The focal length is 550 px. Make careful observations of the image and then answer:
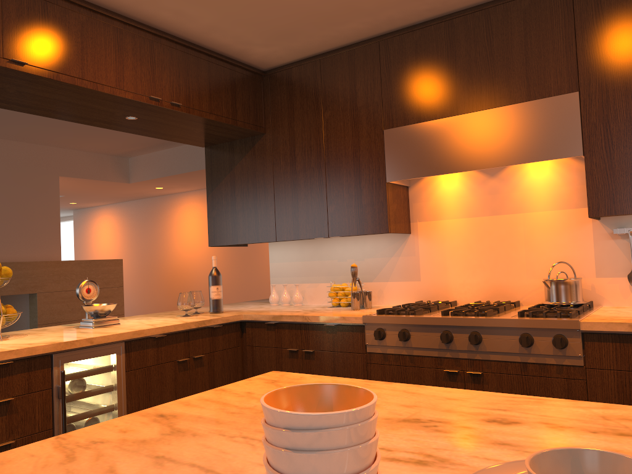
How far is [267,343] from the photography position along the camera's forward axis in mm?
3360

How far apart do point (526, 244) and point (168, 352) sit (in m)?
2.09

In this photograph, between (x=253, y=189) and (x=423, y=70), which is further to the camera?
(x=253, y=189)

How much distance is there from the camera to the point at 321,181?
3.56 meters

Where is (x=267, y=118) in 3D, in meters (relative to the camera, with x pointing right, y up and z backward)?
(-0.34, 0.83, -3.82)

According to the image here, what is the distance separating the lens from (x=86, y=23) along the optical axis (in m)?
2.73

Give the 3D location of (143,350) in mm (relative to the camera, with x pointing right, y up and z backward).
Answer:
(-902, -595, -2862)

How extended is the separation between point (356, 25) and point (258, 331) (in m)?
1.93

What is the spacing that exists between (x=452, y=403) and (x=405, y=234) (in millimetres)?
2447

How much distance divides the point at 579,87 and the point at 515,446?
231 centimetres

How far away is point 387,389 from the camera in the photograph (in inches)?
50.9

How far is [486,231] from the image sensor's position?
3242mm

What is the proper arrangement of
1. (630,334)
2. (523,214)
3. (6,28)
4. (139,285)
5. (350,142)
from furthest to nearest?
(139,285), (350,142), (523,214), (6,28), (630,334)

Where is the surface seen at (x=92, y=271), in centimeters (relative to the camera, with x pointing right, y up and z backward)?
(-318, -50, -781)

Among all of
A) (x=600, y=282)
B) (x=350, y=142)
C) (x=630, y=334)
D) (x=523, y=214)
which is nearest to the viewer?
(x=630, y=334)

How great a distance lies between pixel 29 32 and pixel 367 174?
192 cm

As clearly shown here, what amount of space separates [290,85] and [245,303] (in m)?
1.75

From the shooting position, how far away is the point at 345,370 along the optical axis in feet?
9.95

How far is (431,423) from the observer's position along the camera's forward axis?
1.01 meters

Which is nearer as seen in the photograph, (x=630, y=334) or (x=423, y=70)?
(x=630, y=334)

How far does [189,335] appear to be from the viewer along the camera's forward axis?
3121mm

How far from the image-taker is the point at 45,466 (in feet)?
2.89

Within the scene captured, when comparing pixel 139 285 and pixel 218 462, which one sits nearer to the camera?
pixel 218 462
